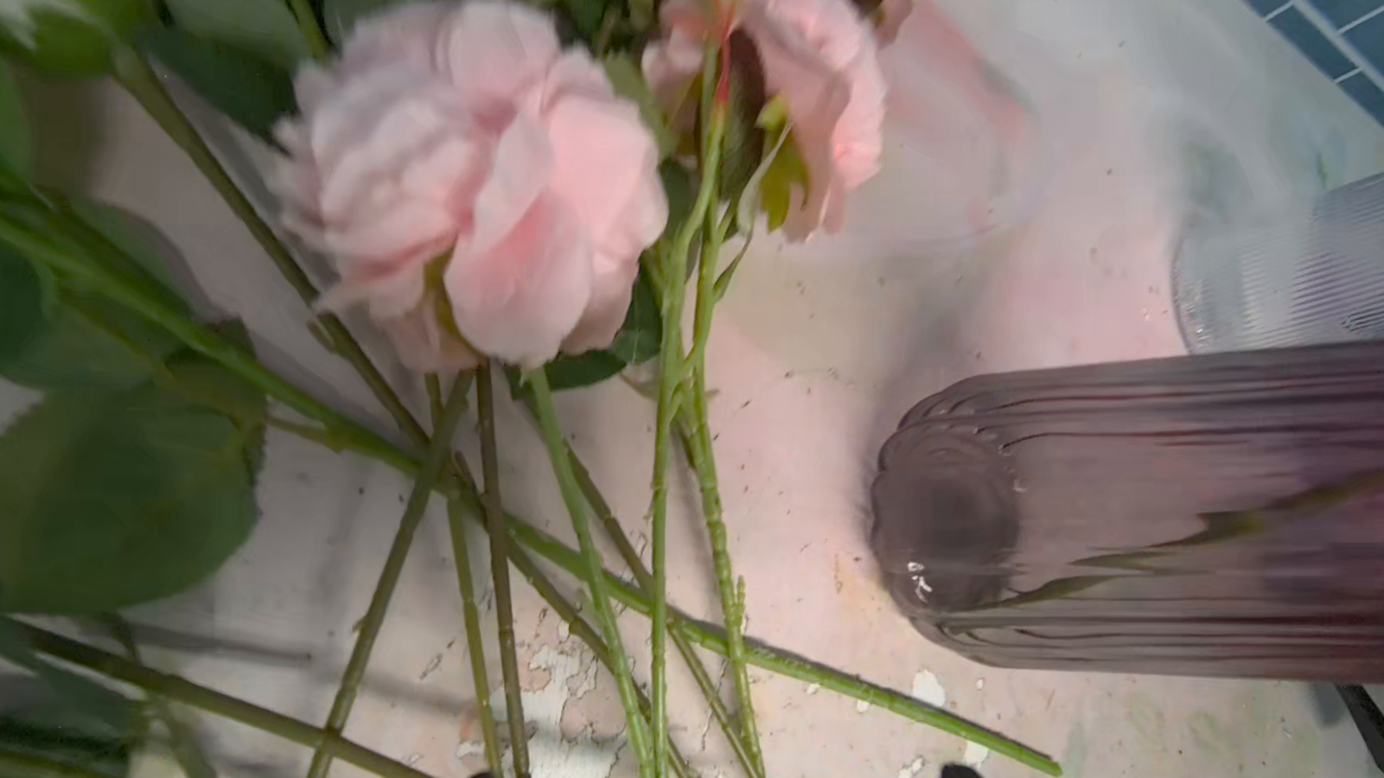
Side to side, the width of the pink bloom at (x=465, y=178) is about 7 cm.
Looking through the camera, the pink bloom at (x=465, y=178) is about 10 cm away.
